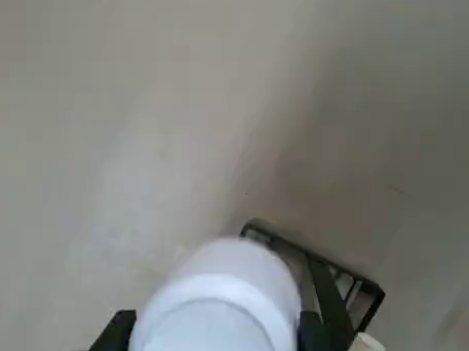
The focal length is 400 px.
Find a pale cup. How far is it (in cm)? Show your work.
Location: (217, 341)
Endpoints: (130, 338), (297, 338)
Size in the image = 297 − 130 = 167 px
Real size ≈ 5.6 cm
Depth = focal length × real size ÷ size in the image = 400 × 5.6 ÷ 167 = 13.4 cm
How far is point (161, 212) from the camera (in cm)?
34.7
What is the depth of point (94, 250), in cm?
35.5
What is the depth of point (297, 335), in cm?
13.8
